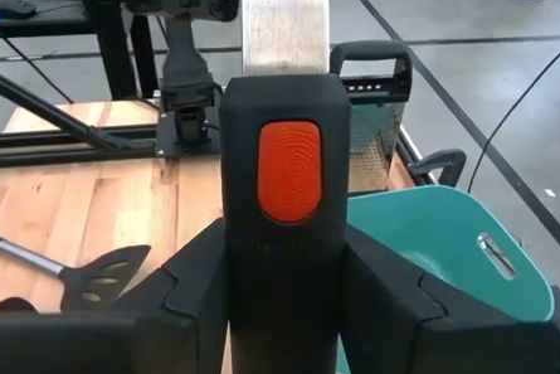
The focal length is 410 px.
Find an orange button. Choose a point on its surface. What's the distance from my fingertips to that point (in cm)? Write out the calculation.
Where the fingertips would meet: at (287, 236), depth: about 10.9 cm
Orange button: at (290, 158), depth: about 8.0 cm
Forward = object depth - fingertip depth = 8.0 - 10.9 = -2.9 cm
Right of the fingertips: about -0.2 cm
Down from the fingertips: about -2.0 cm
Distance = sqrt(forward^2 + right^2 + down^2) = sqrt((-2.9)^2 + (-0.2)^2 + (-2.0)^2) = 3.5 cm
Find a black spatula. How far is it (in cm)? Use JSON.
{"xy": [96, 282], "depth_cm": 51.6}
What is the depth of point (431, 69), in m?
2.670
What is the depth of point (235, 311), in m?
0.093
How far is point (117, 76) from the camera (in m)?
1.154
